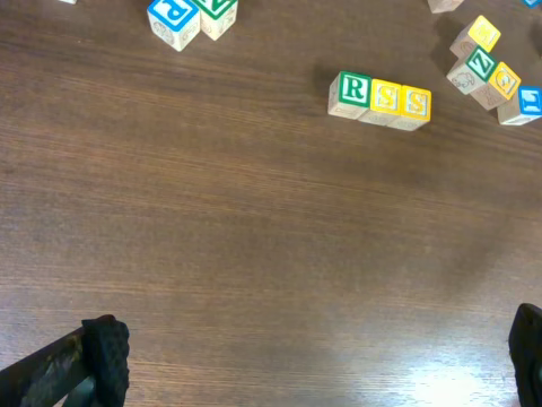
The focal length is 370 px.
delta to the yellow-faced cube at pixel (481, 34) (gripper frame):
right by 18 cm, up by 6 cm, forward by 34 cm
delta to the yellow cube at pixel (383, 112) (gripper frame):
right by 7 cm, up by 0 cm, forward by 26 cm
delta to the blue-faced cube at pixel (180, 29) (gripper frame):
left by 10 cm, up by 7 cm, forward by 25 cm
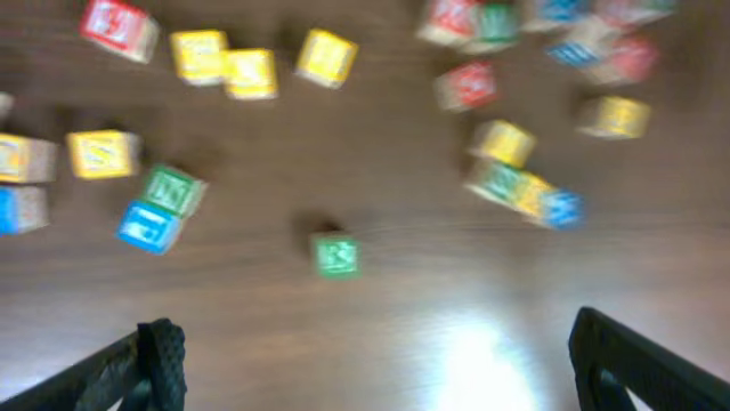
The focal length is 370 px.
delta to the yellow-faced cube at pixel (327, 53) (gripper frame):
left by 3 cm, up by 5 cm, forward by 23 cm
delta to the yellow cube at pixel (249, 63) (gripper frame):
left by 8 cm, up by 5 cm, forward by 22 cm
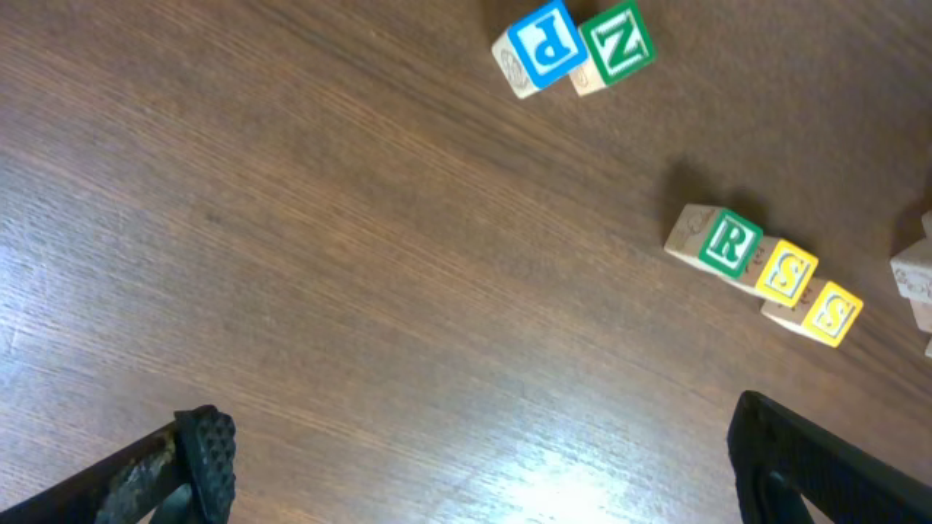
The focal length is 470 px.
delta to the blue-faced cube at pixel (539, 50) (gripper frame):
right by 3 cm, up by 6 cm, forward by 16 cm
